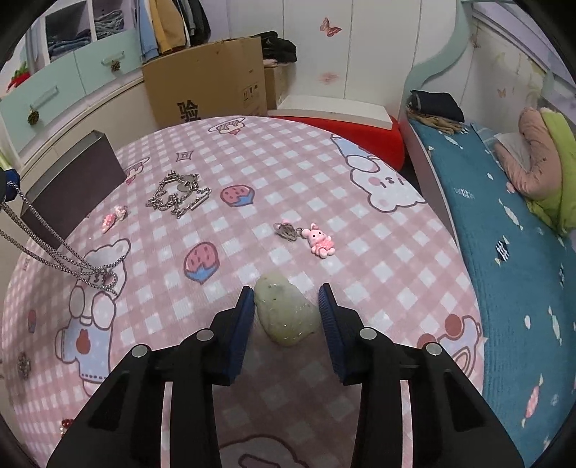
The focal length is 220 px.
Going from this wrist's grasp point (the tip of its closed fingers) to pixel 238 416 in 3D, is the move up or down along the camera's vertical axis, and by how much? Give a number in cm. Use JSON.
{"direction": "down", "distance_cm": 5.5}

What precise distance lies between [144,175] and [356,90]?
1404 mm

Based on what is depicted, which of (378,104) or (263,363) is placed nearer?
(263,363)

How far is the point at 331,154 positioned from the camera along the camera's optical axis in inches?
8.44

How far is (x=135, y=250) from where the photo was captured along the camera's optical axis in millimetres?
153

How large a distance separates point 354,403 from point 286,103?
4.478 ft

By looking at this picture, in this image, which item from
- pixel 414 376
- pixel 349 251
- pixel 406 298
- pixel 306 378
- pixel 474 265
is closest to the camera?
pixel 414 376

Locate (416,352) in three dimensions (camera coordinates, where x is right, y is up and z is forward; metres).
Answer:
(0.051, -0.043, 0.066)

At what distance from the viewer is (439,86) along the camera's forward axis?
0.866 meters

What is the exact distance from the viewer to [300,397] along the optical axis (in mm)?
93

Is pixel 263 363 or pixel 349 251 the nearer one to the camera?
pixel 263 363

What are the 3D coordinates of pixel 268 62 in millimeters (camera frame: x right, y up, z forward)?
(-78, 901, 859)

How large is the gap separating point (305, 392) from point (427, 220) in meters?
0.158

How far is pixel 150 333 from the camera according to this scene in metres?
0.114

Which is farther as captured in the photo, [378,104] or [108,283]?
[378,104]

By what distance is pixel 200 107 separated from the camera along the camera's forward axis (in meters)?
0.729

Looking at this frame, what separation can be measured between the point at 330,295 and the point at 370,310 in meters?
0.032

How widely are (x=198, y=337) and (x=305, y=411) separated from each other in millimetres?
68

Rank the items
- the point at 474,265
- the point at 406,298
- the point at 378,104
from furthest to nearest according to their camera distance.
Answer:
1. the point at 378,104
2. the point at 474,265
3. the point at 406,298

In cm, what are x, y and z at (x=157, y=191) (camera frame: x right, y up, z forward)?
(-12.8, 4.9, 19.5)

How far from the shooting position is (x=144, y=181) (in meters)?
0.210

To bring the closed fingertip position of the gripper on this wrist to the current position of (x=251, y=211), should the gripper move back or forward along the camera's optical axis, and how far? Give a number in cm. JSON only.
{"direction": "forward", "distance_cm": 4.1}

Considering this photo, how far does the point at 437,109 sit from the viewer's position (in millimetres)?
830

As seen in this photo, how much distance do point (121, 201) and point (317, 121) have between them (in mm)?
1091

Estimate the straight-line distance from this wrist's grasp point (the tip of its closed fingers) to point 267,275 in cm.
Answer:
2.0

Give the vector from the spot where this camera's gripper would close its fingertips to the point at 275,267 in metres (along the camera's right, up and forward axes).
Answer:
(-0.007, 0.019, 0.011)

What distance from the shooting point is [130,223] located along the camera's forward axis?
0.172 metres
